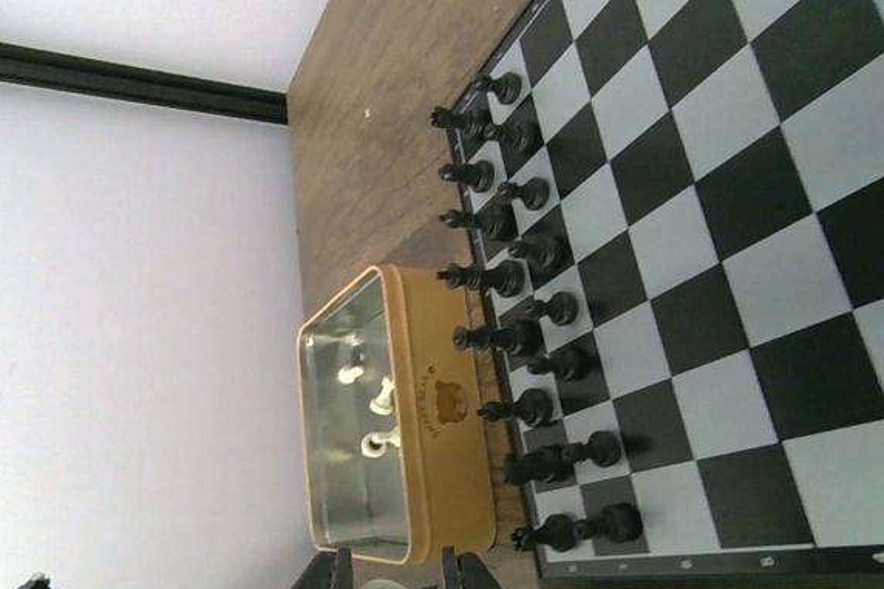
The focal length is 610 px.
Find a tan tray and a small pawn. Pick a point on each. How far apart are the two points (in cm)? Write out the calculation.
Tan tray: pixel (414, 501), depth ≈ 33.9 cm
Small pawn: pixel (532, 408), depth ≈ 28.6 cm
Gap in the image plane ≈ 7.7 cm
Depth gap = 33.9 − 28.6 = 5.3 cm
Distance = √(gap in the image plane² + depth gap²) = √(7.7² + 5.3²) = 9.3 cm
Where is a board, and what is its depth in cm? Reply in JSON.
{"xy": [707, 153], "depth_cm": 21.1}
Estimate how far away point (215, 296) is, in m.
0.716
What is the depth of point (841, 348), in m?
0.174
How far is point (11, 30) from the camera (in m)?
0.635
